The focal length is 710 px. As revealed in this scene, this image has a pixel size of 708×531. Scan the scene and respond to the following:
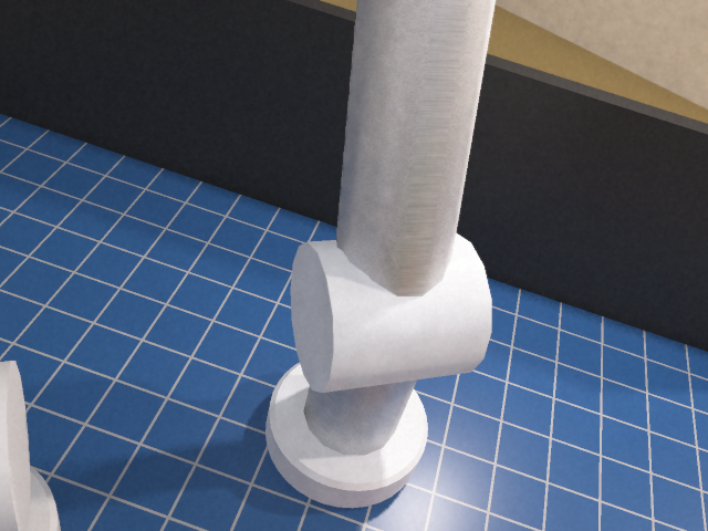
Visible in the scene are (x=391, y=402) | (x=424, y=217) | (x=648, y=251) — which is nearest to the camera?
(x=424, y=217)

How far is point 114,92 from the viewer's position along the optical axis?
74.0 centimetres

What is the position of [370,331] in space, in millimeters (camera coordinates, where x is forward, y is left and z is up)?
(425, -10, -40)

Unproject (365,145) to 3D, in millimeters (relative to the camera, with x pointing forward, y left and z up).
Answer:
(401, -7, 68)

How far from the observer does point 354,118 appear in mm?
405

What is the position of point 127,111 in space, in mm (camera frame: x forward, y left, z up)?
(752, 240, 164)

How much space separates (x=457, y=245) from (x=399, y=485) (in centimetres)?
20.5

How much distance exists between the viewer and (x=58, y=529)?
46.9 centimetres

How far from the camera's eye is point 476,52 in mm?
381

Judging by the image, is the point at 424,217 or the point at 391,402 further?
the point at 391,402

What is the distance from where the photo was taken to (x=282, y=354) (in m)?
0.639

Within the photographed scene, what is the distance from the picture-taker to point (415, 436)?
563 millimetres

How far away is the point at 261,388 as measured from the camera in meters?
0.609

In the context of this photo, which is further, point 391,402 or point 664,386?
point 664,386

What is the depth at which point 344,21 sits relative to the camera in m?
0.622

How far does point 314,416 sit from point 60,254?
0.310 meters

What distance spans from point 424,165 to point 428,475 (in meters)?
0.294

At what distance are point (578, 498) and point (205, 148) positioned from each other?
1.639 ft

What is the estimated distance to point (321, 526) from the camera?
1.747 feet

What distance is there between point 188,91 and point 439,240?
1.297 ft

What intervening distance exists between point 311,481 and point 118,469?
0.477 ft

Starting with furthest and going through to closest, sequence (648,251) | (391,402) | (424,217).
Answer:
(648,251) > (391,402) > (424,217)
